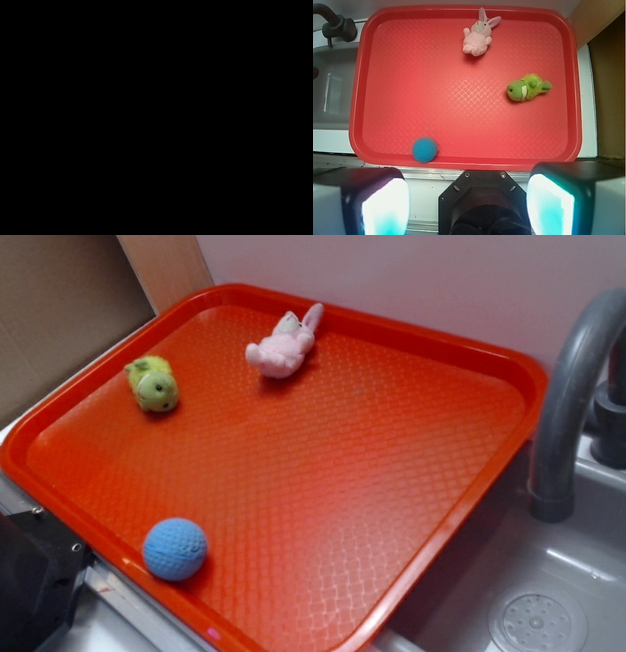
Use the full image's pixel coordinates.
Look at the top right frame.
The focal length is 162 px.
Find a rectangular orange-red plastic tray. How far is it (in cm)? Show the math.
Pixel: (401, 73)
Edge pixels: (354, 84), (579, 90)
Size in pixels = √((579 − 354)² + (90 − 84)²) = 225 px
True size ≈ 41.6 cm
Distance from the camera = focal length × true size ÷ size in pixels = 162 × 41.6 ÷ 225 = 30.0 cm
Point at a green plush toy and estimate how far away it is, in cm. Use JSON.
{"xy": [526, 88], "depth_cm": 27.8}
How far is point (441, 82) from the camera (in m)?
0.301
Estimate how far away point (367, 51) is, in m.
0.305
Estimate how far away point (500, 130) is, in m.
0.292
